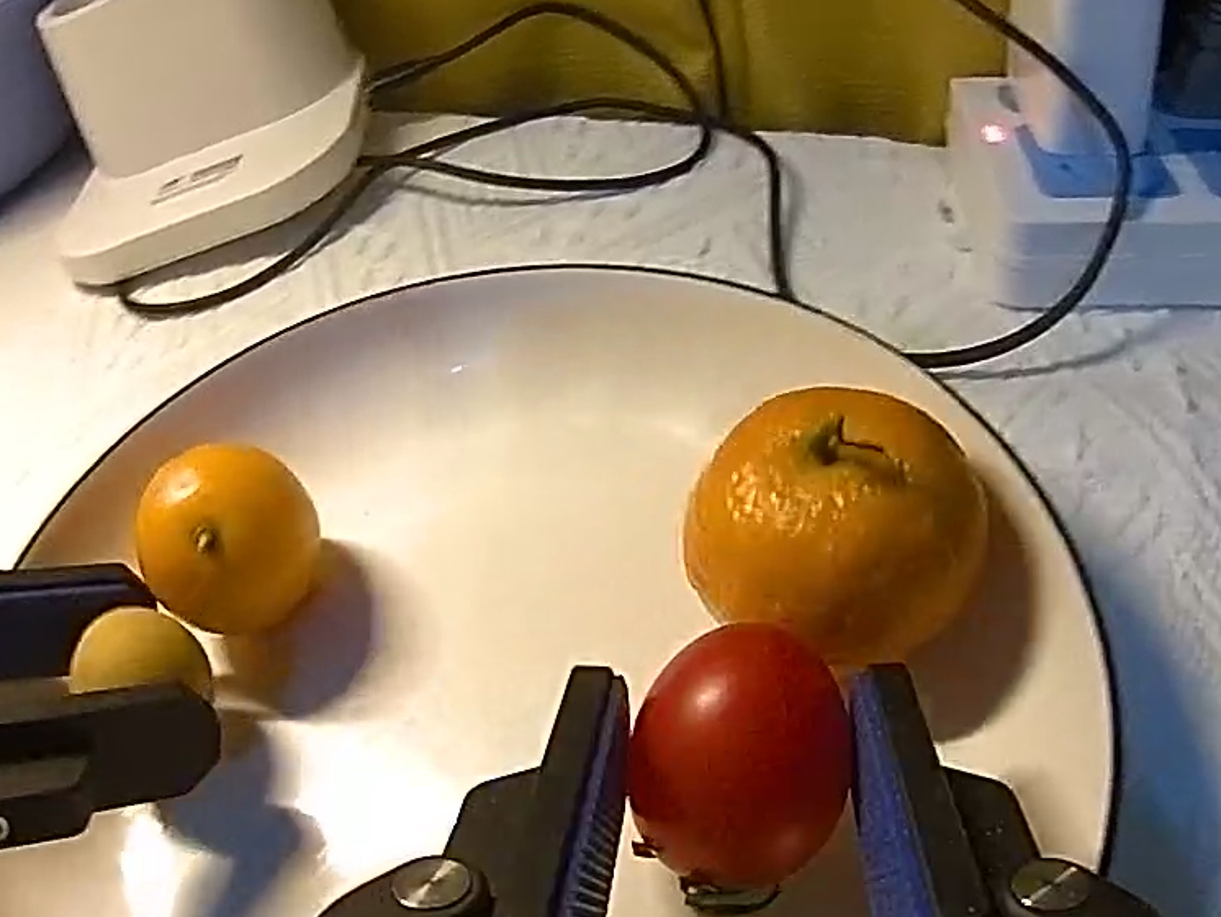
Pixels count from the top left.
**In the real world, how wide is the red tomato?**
~0.032m

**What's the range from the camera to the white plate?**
~0.188m

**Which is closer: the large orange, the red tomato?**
The red tomato

